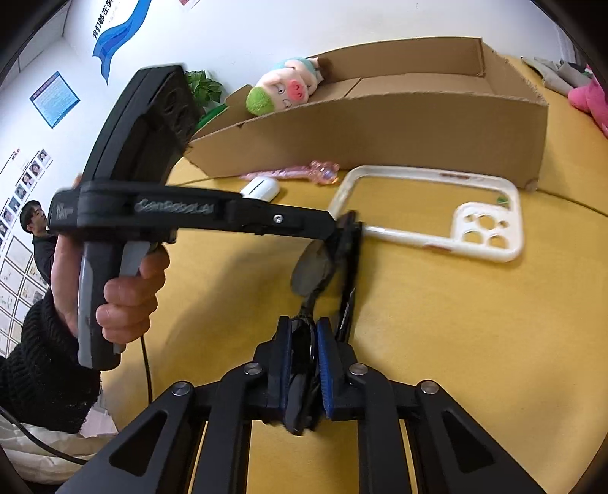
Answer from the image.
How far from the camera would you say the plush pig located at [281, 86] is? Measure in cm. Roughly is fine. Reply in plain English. Roughly 31cm from the viewpoint.
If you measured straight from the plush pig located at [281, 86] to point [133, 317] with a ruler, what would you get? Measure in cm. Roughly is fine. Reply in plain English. Looks like 39cm.
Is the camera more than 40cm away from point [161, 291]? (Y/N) N.
